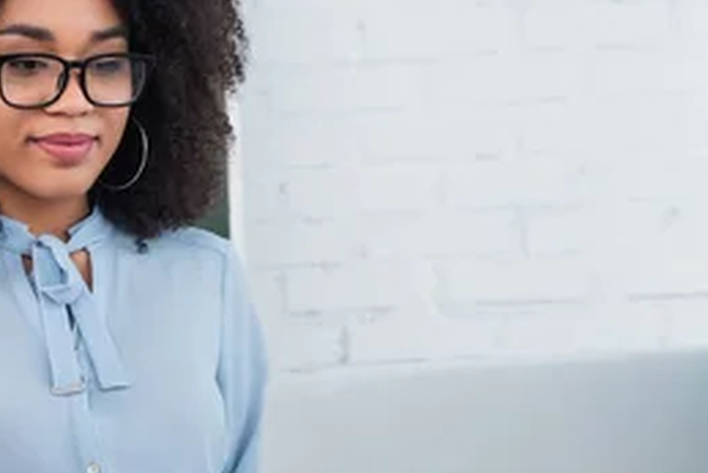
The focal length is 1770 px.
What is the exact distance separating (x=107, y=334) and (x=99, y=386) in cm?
5

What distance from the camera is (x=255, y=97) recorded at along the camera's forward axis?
9.07 ft

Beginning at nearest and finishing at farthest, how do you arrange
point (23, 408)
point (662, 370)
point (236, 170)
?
1. point (662, 370)
2. point (23, 408)
3. point (236, 170)

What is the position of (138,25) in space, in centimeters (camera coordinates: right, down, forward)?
(-22, -22, 182)

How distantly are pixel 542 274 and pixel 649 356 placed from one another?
182 centimetres

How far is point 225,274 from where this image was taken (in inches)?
73.4

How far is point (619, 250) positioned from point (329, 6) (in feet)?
1.94

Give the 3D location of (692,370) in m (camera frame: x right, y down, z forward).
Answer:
(0.19, 0.07, 1.00)

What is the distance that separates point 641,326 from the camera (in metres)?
2.80

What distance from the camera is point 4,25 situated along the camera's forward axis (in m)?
1.72

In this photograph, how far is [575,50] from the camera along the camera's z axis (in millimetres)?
2788

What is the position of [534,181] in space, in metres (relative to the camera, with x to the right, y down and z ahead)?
(0.28, -0.09, 2.79)

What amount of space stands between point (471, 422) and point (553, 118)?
1.90 metres

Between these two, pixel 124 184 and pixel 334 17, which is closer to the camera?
pixel 124 184

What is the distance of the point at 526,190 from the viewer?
9.16ft

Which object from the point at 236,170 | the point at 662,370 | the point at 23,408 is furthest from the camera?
the point at 236,170

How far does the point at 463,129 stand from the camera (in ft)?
9.14

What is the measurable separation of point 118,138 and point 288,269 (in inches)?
40.7

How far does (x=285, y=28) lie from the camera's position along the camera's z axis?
9.08ft

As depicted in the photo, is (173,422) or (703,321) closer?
(173,422)

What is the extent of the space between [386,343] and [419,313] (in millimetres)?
70

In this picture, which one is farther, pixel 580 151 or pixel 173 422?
pixel 580 151

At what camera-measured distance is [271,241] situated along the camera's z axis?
278 cm
